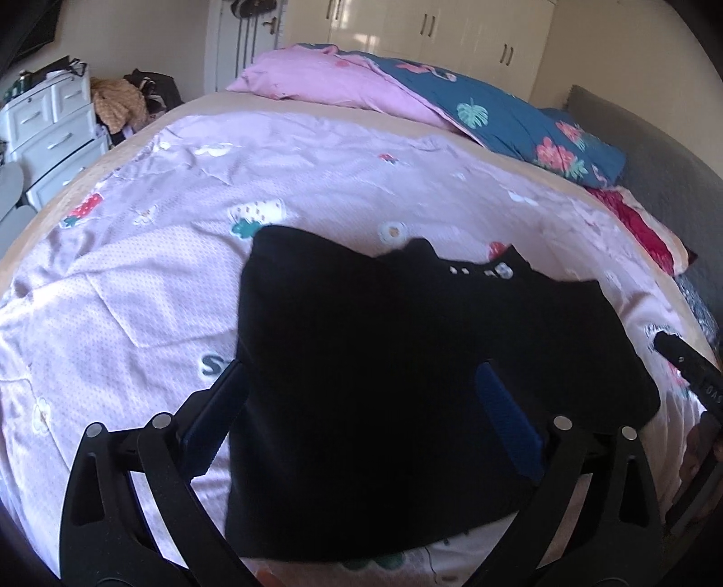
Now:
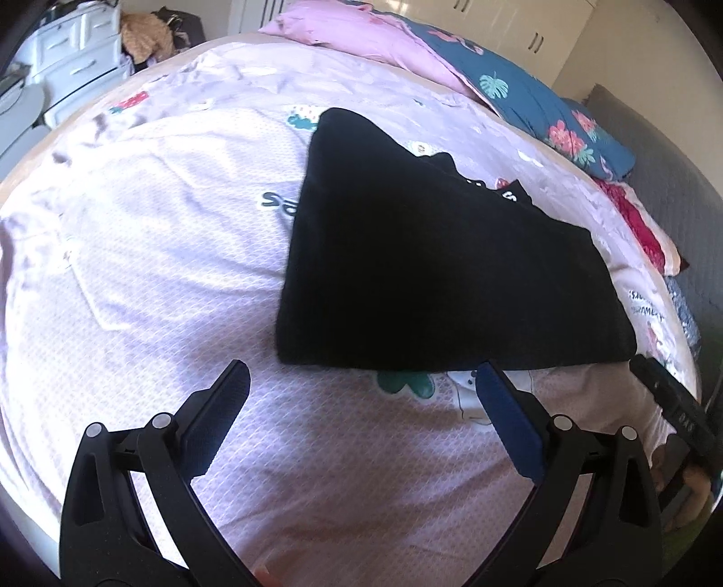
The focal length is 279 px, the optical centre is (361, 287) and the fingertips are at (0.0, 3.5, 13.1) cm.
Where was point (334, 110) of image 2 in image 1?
[267, 231]
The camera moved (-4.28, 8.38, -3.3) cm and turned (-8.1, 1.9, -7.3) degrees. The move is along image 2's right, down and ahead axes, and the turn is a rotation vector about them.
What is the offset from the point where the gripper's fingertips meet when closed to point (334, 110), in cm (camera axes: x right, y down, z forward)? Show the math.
Match in image 1: (267, 231)
Lens distortion: large, but it has little effect on this depth
Corrected for the turn = (267, 231) rotated by (8.1, -1.9, 7.3) degrees = (263, 175)
Disparity in x = 263 − 334 = -71 px
Pixels from centre = 263 − 361 = -98 px
Depth = (focal length × move right − pixels from centre × move ahead) ÷ disparity = (279 × (-4.28) − (-98) × (-3.3)) ÷ (-71) = (-1194.12 − 323.4) ÷ (-71) = -1517.52 ÷ (-71) = 21.4 cm
Right of the camera ≈ -2.4 cm
Down from the camera ≈ -15.9 cm
From the fingertips = (right, down, depth) − fingertips = (-2.4, -15.9, 21.4) − (0.0, 3.5, 13.1) = (-2.4, -19.4, 8.3) cm
Between the fingers? no
